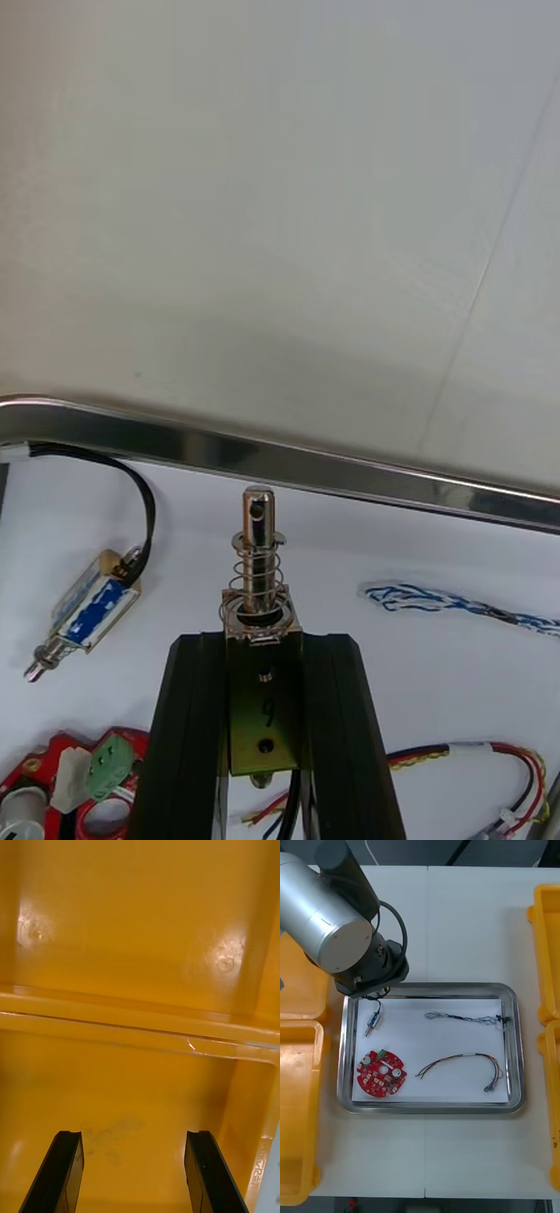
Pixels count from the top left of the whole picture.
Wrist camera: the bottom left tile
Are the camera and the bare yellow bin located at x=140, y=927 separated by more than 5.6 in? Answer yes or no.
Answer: yes
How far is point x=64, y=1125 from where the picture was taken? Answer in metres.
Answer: 0.282 m
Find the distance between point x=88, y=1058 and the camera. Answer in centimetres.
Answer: 27.0 cm
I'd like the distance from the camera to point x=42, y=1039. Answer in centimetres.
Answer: 26.3 cm
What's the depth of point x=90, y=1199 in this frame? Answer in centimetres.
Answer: 30.2 cm
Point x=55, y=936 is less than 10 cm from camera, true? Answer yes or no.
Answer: no
